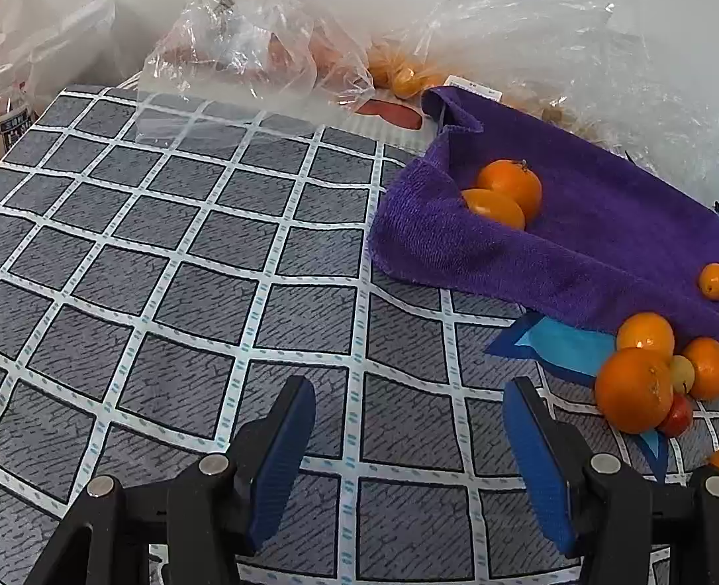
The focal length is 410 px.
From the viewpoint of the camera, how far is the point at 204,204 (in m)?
0.197

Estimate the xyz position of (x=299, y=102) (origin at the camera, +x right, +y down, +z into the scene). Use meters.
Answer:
(-0.045, -0.132, 0.262)

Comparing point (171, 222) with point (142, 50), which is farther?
point (142, 50)

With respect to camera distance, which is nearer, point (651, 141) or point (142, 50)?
point (651, 141)

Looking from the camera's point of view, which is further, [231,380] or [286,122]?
[286,122]

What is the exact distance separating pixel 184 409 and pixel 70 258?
0.311 ft

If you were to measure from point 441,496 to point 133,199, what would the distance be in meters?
0.197

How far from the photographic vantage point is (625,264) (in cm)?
24.3

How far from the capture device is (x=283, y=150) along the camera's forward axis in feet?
0.786

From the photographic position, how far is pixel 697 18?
0.301 m

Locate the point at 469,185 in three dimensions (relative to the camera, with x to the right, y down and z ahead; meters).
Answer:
(0.073, -0.072, 0.261)

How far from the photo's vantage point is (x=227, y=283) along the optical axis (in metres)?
0.167

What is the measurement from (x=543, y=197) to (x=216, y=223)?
229mm

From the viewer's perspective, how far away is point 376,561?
0.103 m

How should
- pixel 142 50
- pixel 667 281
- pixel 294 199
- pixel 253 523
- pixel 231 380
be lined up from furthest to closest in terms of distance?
pixel 142 50 → pixel 667 281 → pixel 294 199 → pixel 231 380 → pixel 253 523

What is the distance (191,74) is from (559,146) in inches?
12.27

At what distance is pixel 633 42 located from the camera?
34.5cm

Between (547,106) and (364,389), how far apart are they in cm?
38.7

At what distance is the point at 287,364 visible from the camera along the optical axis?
0.147 m

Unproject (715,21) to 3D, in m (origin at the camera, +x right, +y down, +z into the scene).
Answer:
(0.464, -0.369, 0.292)

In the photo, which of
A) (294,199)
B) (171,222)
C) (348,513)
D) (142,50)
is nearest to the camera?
(348,513)

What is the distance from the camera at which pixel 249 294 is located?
166mm

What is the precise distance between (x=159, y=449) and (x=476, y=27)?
44.3cm
